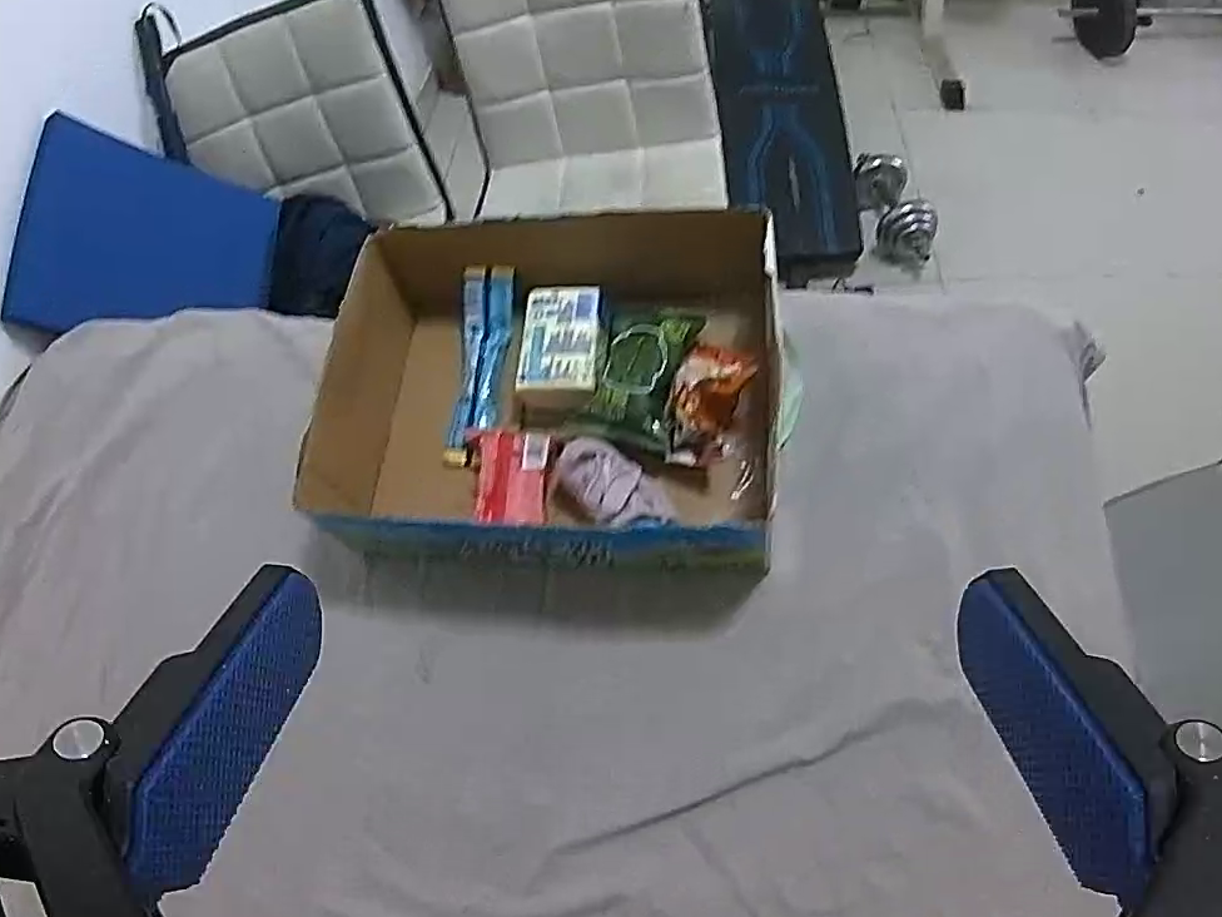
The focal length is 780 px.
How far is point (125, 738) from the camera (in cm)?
6.5
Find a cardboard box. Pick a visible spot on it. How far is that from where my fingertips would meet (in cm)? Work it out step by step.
Where the fingertips would meet: at (642, 564), depth ≈ 12.9 cm
Cardboard box: at (374, 482), depth ≈ 60.9 cm
Forward = object depth - fingertip depth = 60.9 - 12.9 = 48.0 cm
Right of the fingertips ≈ -21.7 cm
Down from the fingertips ≈ 7.2 cm
Straight-line distance = sqrt(forward^2 + right^2 + down^2) = sqrt(48.0^2 + (-21.7)^2 + 7.2^2) = 53.2 cm
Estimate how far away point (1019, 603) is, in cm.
9.5
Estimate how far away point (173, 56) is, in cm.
99.0
